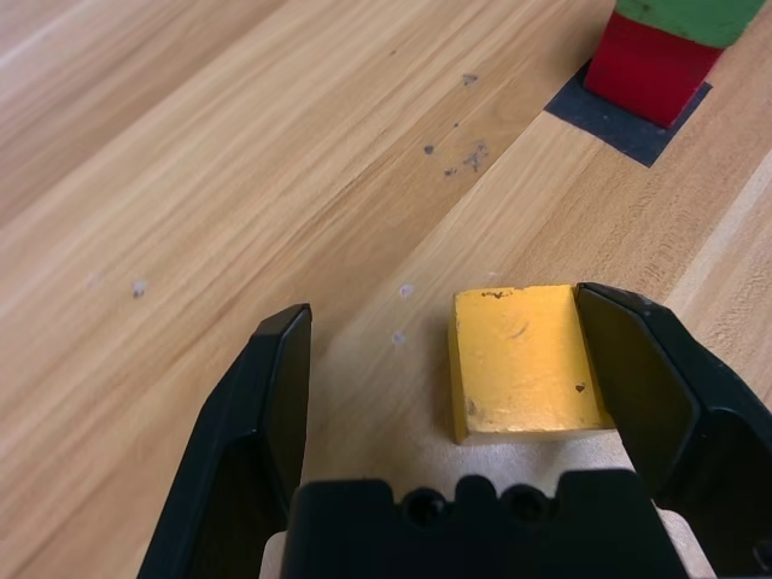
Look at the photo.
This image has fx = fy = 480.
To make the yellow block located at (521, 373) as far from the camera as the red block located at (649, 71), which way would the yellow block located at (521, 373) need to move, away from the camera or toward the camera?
away from the camera

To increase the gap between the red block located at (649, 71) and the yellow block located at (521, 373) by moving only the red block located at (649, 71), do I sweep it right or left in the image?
right

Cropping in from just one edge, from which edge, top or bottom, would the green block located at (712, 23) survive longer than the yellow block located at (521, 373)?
bottom

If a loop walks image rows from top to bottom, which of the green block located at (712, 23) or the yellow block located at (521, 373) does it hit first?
the green block

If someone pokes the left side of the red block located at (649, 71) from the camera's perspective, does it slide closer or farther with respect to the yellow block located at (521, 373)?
farther

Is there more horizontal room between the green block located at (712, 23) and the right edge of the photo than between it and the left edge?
no

